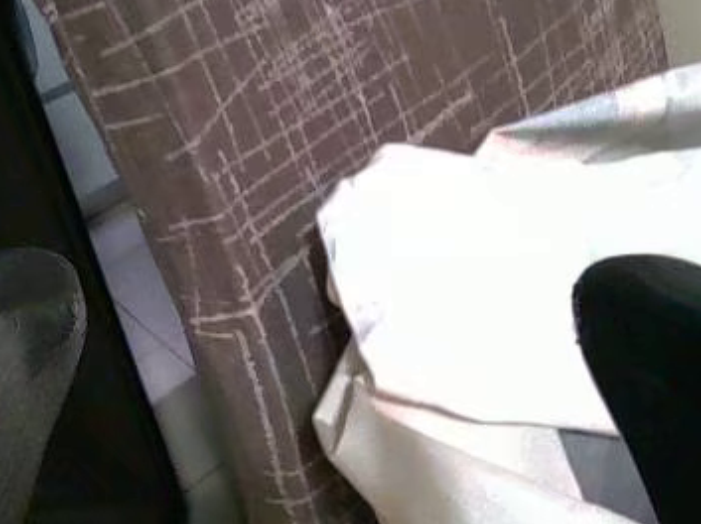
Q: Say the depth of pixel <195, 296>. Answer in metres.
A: About 0.342 m.
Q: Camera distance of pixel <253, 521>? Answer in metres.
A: About 0.417 m.
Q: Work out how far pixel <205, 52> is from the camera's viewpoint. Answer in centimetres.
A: About 31.3 cm.
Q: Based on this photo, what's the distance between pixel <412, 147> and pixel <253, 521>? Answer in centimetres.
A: About 21.2 cm.
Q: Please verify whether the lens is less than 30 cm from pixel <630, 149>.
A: No.
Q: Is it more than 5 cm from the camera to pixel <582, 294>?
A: Yes.
